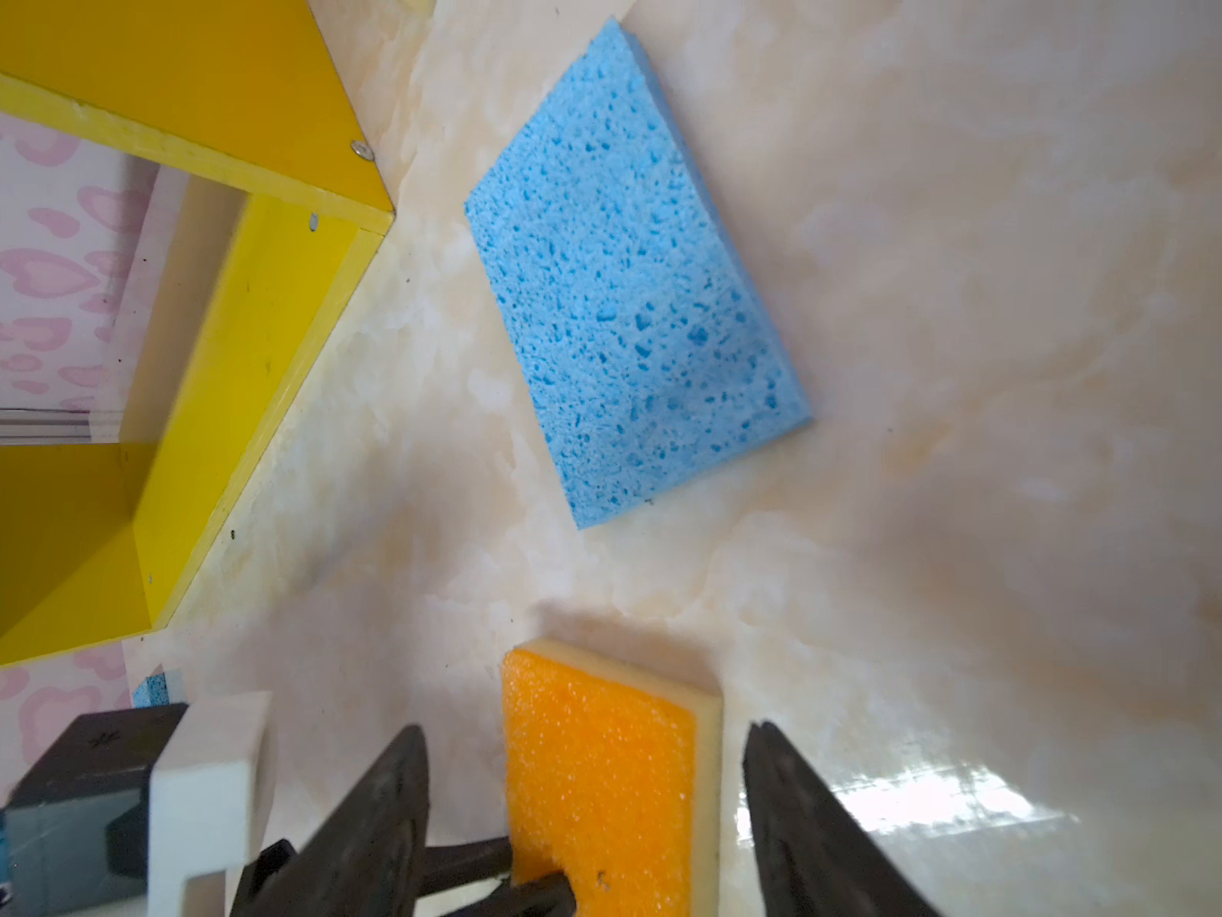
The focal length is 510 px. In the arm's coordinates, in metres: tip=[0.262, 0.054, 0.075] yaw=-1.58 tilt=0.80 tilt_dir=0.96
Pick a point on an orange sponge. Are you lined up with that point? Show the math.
Orange sponge: at (600, 785)
Going straight down, the gripper lands at: (728, 642)
Offset right in the image ≈ -0.030 m
Offset up in the image ≈ -0.040 m
Image right, in the arm's axes = (cos(yaw), sin(yaw)) = (cos(-1.58), sin(-1.58)) = (-0.009, -1.000)
Image up, in the arm's axes = (-sin(yaw), cos(yaw)) = (1.000, -0.009)
Move = offset right * image right + offset up * image up = -0.030 * (-0.009, -1.000) + (-0.040) * (1.000, -0.009) = (-0.040, 0.030) m
Target = tip + move = (0.262, 0.054) + (-0.040, 0.030) = (0.222, 0.084) m
Length of the move = sqrt((-0.040)^2 + 0.030^2) = 0.050 m
Lined up (within 0.02 m)? 0.050 >= 0.02, so no
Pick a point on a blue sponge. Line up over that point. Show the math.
Blue sponge: at (632, 293)
Going straight down, the gripper lands at: (728, 642)
Offset right in the image ≈ -0.022 m
Offset up in the image ≈ 0.092 m
Image right, in the arm's axes = (cos(yaw), sin(yaw)) = (cos(-1.58), sin(-1.58)) = (-0.009, -1.000)
Image up, in the arm's axes = (-sin(yaw), cos(yaw)) = (1.000, -0.009)
Move = offset right * image right + offset up * image up = -0.022 * (-0.009, -1.000) + 0.092 * (1.000, -0.009) = (0.092, 0.021) m
Target = tip + move = (0.262, 0.054) + (0.092, 0.021) = (0.354, 0.075) m
Length of the move = sqrt(0.092^2 + 0.021^2) = 0.094 m
Lined up to begin with (within 0.02 m)? 0.094 >= 0.02, so no
